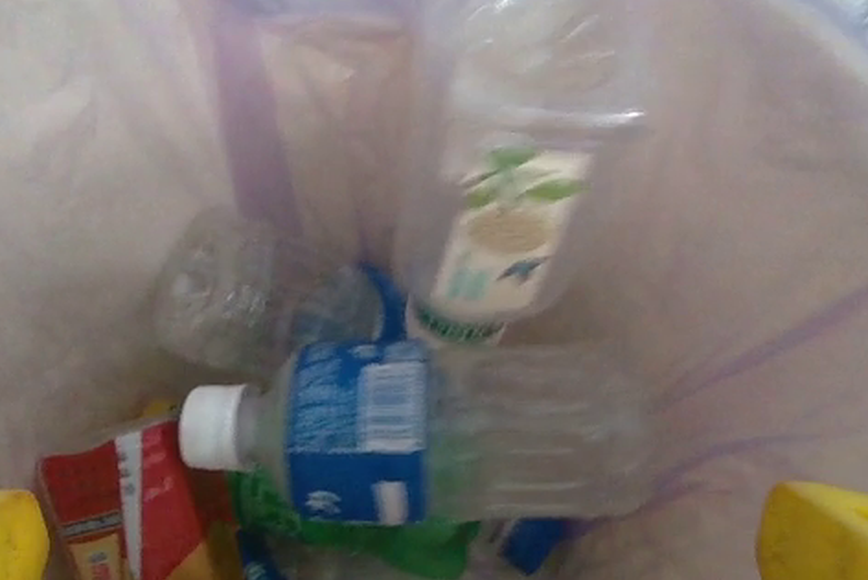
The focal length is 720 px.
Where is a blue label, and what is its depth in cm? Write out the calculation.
Position in the image: (355, 440)
Edges: (355, 521), (360, 344)
Apparent size = √((360 − 355)² + (521 − 344)²) = 177 px
Real size ≈ 5.8 cm
Depth = focal length × real size / apparent size = 720 × 5.8 / 177 = 23.6 cm
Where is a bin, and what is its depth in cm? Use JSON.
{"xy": [24, 91], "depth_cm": 21.0}
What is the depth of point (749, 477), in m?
0.196
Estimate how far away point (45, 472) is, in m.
0.259
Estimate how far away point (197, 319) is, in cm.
29.7
